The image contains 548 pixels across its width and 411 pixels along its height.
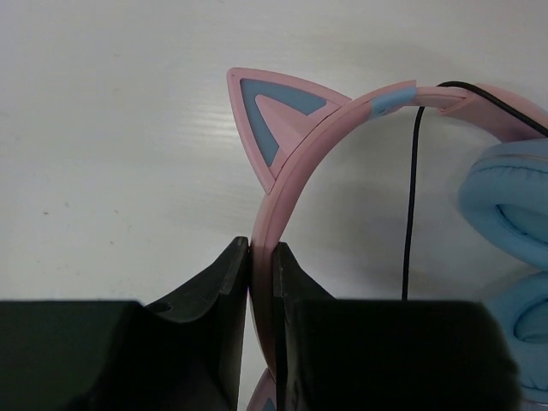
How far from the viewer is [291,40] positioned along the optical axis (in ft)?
0.74

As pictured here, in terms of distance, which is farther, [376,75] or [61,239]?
[61,239]

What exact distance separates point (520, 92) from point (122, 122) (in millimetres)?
278

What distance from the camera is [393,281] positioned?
239 mm

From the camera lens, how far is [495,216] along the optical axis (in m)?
0.18

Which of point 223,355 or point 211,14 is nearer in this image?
point 223,355

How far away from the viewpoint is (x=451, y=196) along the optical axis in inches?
8.68

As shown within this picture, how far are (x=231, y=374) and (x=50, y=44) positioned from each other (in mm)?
304

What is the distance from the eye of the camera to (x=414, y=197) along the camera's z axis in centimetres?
22.6

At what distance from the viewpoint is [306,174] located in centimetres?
14.2

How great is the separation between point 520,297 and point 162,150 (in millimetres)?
257

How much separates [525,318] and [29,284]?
1.319 feet

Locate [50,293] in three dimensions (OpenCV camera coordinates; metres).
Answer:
(-0.215, 0.081, 0.320)

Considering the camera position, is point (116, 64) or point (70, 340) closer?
point (70, 340)

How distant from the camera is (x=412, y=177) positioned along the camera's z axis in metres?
0.22

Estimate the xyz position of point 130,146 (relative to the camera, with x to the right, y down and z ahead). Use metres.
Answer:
(-0.116, -0.050, 0.270)

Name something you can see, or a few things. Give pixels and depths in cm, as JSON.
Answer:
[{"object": "cat ear", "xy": [276, 116], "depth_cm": 14.3}]

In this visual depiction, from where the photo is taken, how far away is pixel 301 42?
22.5 centimetres
